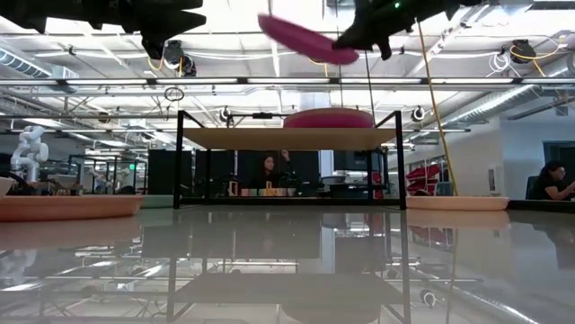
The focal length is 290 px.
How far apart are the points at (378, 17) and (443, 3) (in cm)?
10.3
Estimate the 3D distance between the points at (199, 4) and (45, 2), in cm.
18.1
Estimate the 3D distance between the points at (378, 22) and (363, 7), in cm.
6.9
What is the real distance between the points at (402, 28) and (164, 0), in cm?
40.2
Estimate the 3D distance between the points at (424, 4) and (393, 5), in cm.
5.1
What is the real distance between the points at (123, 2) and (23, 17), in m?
0.113
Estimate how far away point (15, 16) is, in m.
0.380
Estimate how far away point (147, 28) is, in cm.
40.1
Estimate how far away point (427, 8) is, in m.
0.497
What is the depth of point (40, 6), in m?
0.356
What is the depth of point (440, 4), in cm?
48.9
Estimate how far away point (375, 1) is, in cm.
53.2
